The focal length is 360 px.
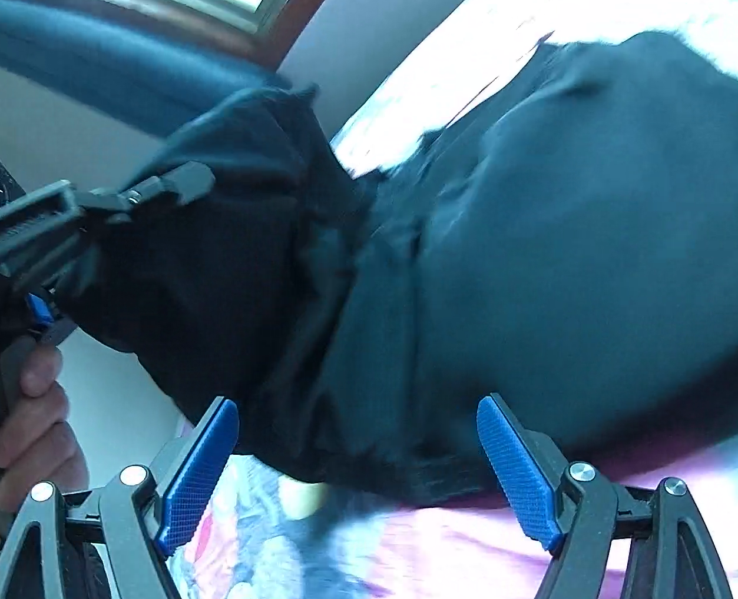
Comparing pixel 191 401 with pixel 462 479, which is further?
pixel 191 401

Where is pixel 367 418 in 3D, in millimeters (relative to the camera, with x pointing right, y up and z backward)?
(-1, -59, -172)

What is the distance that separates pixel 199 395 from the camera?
0.574 feet

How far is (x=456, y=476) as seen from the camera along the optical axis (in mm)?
148

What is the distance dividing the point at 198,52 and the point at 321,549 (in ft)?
3.074

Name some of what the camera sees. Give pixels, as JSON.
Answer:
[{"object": "garment", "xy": [592, 263]}]

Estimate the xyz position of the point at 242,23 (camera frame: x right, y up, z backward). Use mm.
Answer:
(-299, 673, -644)

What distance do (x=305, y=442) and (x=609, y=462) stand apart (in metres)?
0.153

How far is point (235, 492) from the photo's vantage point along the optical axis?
346 mm

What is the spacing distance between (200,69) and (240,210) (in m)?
0.713

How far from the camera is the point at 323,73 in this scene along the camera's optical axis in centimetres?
69.5

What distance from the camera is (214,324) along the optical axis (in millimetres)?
170

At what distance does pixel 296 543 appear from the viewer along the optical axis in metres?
0.235

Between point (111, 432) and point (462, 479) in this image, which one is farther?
point (111, 432)

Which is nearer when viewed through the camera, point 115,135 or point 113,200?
point 113,200

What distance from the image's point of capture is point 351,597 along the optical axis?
0.165 metres

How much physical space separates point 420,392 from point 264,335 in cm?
9.0

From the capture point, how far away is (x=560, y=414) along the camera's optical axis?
11.0cm
